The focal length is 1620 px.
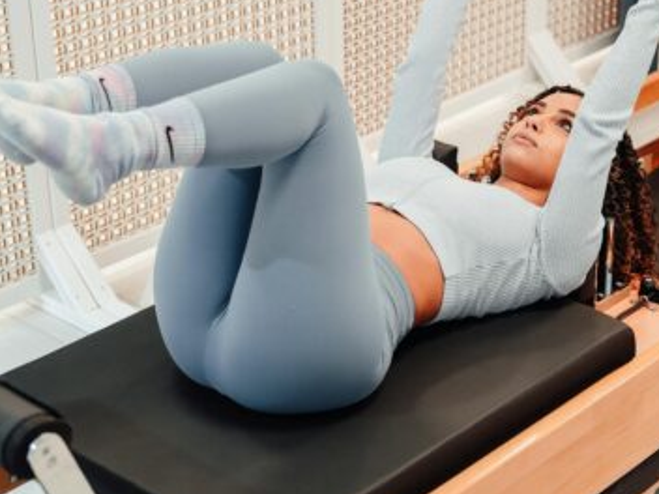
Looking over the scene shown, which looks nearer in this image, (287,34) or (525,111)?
(525,111)

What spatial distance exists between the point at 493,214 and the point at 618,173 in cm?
38

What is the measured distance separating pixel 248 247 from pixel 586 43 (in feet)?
9.23

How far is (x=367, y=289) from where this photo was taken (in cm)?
225

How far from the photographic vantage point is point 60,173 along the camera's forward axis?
71.3 inches

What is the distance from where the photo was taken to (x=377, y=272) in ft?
7.89

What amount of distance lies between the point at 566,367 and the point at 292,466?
0.47 meters

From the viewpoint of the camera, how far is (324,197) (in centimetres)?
215

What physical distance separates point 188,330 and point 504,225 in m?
0.54

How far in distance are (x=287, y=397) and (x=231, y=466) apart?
0.43ft

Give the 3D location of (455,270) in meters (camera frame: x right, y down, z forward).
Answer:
(0.19, 0.04, 2.49)

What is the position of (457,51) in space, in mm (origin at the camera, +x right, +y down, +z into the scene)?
(340, -521, 4282)

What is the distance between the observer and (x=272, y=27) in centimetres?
369

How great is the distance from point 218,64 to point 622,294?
3.36ft

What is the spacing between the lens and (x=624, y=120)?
8.27 ft

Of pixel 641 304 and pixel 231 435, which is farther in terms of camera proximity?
pixel 641 304

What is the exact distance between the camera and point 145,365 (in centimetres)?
247

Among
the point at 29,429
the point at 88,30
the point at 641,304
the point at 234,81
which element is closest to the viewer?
the point at 29,429

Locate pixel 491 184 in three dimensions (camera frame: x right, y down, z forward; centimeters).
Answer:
(28, -11, 281)

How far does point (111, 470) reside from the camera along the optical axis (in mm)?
2217

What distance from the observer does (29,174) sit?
3.37 m

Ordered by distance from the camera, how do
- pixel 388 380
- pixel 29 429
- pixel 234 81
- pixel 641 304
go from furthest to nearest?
1. pixel 641 304
2. pixel 388 380
3. pixel 234 81
4. pixel 29 429

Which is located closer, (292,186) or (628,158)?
(292,186)
